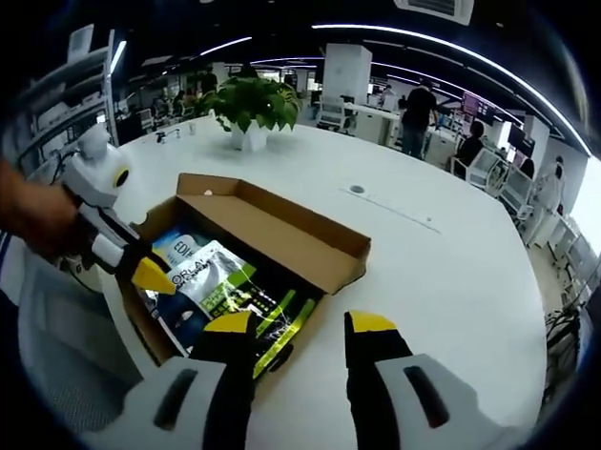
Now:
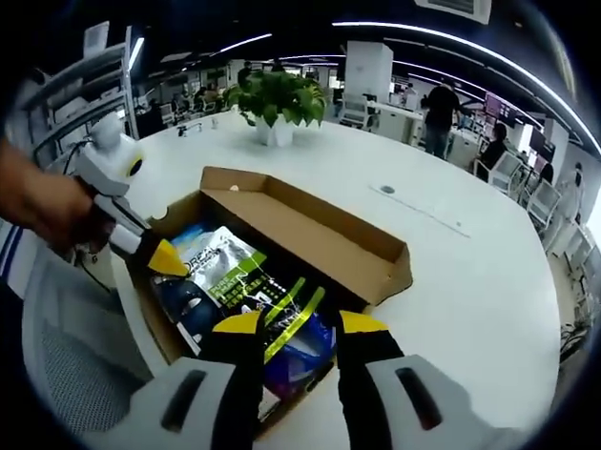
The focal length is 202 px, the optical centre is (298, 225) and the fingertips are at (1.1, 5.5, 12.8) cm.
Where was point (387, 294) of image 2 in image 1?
[344, 283]
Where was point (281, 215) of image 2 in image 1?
[251, 217]
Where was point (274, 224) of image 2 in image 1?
[245, 226]
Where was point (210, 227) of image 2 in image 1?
[186, 230]
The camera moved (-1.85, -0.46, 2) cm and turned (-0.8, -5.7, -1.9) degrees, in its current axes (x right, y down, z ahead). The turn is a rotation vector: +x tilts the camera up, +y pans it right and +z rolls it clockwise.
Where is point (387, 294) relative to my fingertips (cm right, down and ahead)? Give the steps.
Match in image 1: (344, 283)
Lens distortion: too large to triangulate
Estimated depth: about 16.3 cm
Right of the camera: about 8.1 cm
Down from the camera: about 6.2 cm
Offset = (right, down, depth) - fingertips = (8.1, 6.2, 16.3) - (1.1, 5.5, 12.8) = (7.0, 0.7, 3.5) cm
Between the fingers? no
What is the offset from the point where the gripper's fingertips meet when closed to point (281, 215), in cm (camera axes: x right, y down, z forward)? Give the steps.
Match in image 1: (251, 217)
Lens distortion: small
With the camera's turn undone = (251, 217) rotated by (0.8, 5.7, 1.9) degrees = (272, 213)
Parallax in x = 272 - 281 = -9 px, too small to triangulate
Estimated depth: about 31.7 cm
Right of the camera = (x - centre x) * depth / focal length = (281 - 298) * 31.7 / 202 = -2.7 cm
Down from the camera = (y - centre y) * depth / focal length = (215 - 225) * 31.7 / 202 = -1.6 cm
Offset = (right, down, depth) - fingertips = (-2.7, -1.6, 31.7) - (1.1, 5.5, 12.8) = (-3.8, -7.1, 18.9) cm
Between the fingers? no
